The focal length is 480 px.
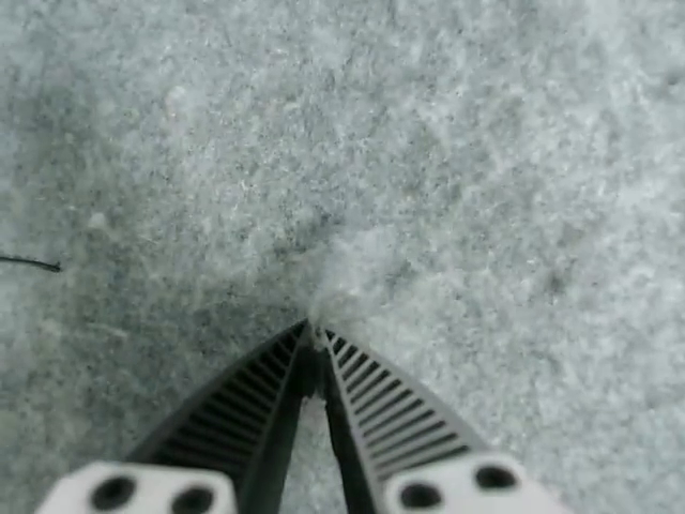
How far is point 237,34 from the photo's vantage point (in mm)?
135

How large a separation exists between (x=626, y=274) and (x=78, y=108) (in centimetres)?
15.6

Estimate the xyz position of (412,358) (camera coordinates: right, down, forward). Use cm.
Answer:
(1.9, 2.6, 12.7)

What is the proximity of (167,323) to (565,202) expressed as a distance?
4.37 inches

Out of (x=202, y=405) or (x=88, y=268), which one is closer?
(x=202, y=405)

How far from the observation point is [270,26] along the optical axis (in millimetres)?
134

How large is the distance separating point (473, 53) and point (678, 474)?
0.119 meters

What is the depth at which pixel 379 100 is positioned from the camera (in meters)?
0.131

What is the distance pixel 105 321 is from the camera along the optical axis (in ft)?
0.446

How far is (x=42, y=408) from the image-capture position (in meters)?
0.137

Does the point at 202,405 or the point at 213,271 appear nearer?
the point at 202,405

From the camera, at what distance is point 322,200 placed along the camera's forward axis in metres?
0.131

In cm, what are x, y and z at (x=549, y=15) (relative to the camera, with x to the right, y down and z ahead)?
(5.5, -6.4, 12.7)

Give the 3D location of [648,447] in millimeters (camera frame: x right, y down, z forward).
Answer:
(76, 47, 119)

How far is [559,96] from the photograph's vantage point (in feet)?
0.414

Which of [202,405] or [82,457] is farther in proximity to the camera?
[82,457]

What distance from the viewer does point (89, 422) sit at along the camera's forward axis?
13.5cm

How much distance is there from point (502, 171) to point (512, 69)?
0.090 feet

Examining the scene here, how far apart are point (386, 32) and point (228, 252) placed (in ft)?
0.242

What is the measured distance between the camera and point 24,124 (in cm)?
14.1

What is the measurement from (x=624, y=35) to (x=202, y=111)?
0.114 metres
